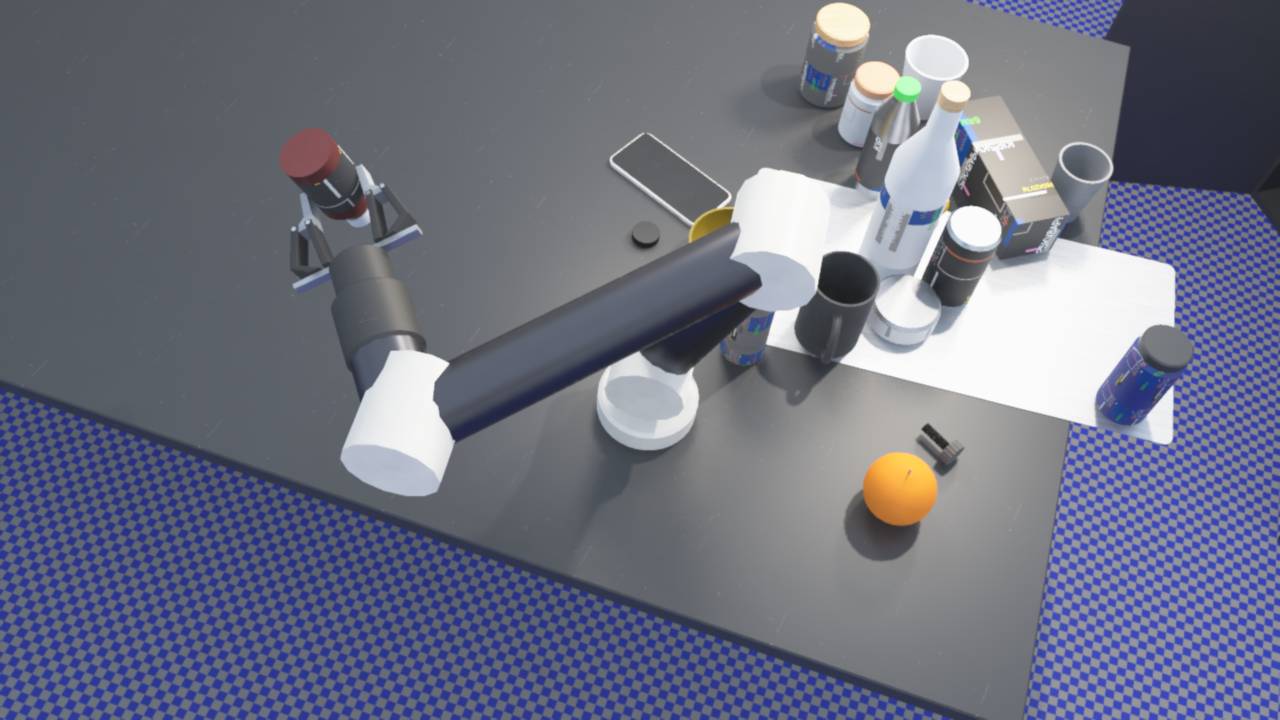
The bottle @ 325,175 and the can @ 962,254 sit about 0.72 metres from each other.
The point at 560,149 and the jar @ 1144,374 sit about 0.76 metres from each other.
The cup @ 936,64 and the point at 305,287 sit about 0.95 metres from each other.
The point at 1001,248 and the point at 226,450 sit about 0.96 metres from each other.
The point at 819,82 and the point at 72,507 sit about 1.35 metres from each other.
